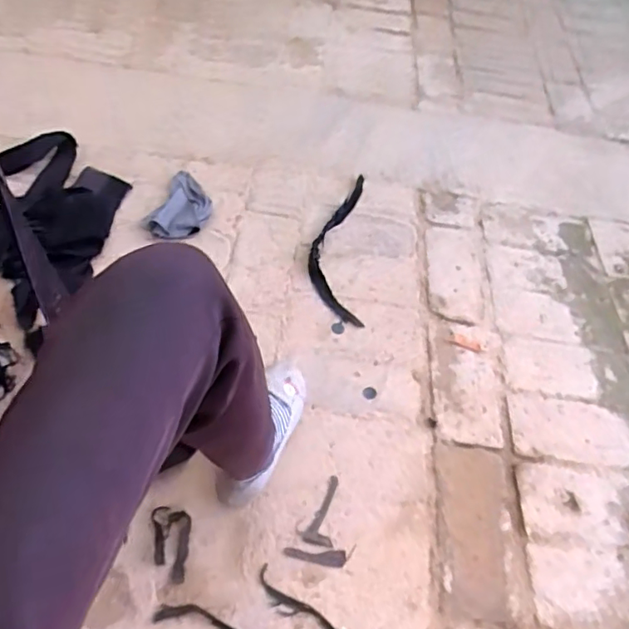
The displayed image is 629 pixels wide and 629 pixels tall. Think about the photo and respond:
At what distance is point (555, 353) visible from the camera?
39.29 inches

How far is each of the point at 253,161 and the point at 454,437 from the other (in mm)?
725

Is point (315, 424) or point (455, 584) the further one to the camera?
point (315, 424)

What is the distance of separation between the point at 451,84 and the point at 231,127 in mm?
642

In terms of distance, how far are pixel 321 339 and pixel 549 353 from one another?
399 mm

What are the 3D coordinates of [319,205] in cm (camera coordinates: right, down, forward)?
(1.0, -22.2, 117.3)

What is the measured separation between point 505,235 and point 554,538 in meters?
0.61

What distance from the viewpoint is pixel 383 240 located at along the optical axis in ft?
3.69

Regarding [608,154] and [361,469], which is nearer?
[361,469]

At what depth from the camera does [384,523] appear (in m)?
0.78

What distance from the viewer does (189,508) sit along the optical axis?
77.0 centimetres

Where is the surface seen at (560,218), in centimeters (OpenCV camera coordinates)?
(52.6, -20.5, 123.0)

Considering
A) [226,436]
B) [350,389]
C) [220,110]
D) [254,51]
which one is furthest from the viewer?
[254,51]

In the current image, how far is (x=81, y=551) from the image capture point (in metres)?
0.33

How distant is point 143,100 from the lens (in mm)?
1332

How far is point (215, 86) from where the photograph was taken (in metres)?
1.42

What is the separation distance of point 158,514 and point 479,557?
1.412 feet

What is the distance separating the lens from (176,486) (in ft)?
2.56

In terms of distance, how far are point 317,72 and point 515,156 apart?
1.827 feet

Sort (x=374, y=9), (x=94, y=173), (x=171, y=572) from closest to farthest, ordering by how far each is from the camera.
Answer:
1. (x=171, y=572)
2. (x=94, y=173)
3. (x=374, y=9)

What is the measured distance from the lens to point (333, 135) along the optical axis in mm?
1325

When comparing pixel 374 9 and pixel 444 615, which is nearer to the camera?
pixel 444 615

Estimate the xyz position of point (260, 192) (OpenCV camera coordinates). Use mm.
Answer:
(-111, -251, 1179)
